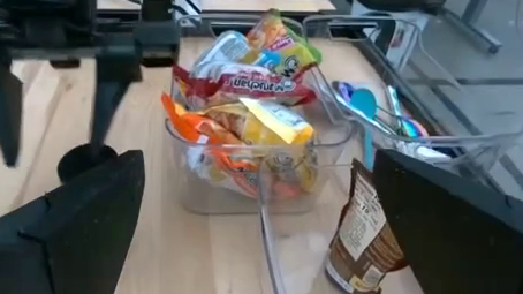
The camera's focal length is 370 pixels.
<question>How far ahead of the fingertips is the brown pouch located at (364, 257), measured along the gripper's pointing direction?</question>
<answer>Approx. 13.2 cm.</answer>
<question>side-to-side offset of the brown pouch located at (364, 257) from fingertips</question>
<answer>Right: 9.9 cm.</answer>
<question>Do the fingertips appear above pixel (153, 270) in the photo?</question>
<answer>Yes.</answer>
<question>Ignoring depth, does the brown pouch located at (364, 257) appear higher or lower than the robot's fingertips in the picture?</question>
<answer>Lower.</answer>
